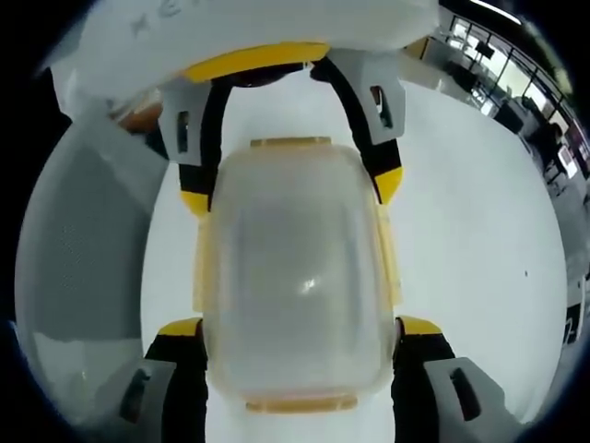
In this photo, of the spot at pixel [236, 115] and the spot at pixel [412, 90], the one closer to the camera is the spot at pixel [236, 115].
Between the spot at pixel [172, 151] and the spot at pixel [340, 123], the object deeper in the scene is the spot at pixel [340, 123].
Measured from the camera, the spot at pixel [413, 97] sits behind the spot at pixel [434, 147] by 6 centimeters.
